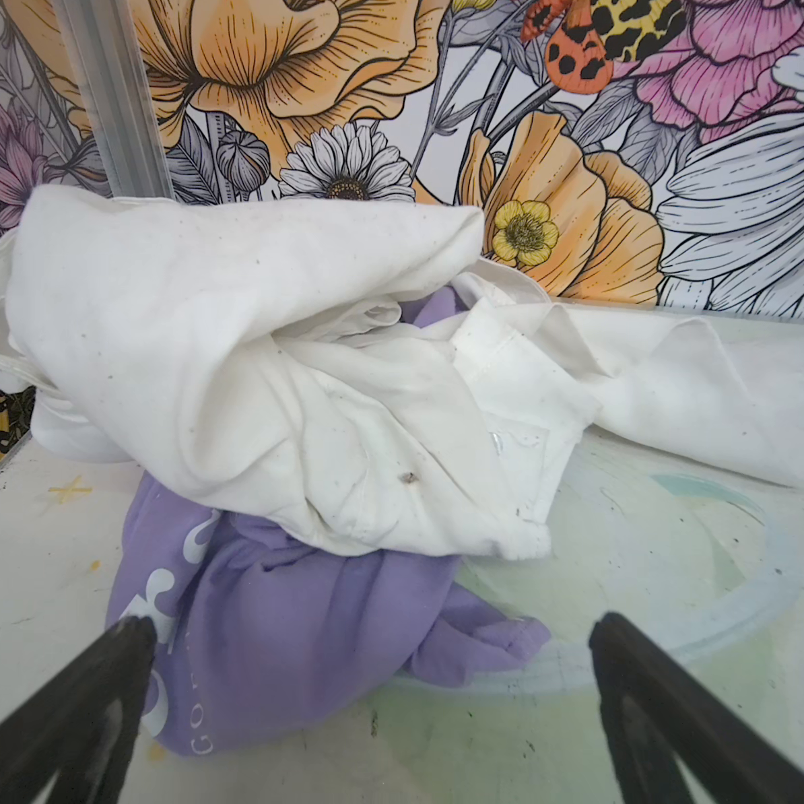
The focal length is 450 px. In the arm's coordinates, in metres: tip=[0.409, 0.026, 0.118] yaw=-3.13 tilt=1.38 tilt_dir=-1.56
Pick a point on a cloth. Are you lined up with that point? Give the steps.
Cloth: pixel (221, 356)
Spot straight below the gripper: (365, 795)
Offset right in the image: about -0.042 m
Offset up in the image: about 0.063 m
Image right, in the arm's axes = (cos(yaw), sin(yaw)) = (cos(-3.13), sin(-3.13)) = (-1.000, -0.012)
Image up, in the arm's axes = (-sin(yaw), cos(yaw)) = (0.012, -1.000)
Move = offset right * image right + offset up * image up = -0.042 * (-1.000, -0.012) + 0.063 * (0.012, -1.000) = (0.043, -0.062) m
New position = tip + move = (0.409, 0.026) + (0.043, -0.062) = (0.452, -0.036) m
Length of the move = sqrt(0.043^2 + (-0.062)^2) = 0.075 m
Lined up (within 0.02 m)? 0.075 >= 0.02, so no
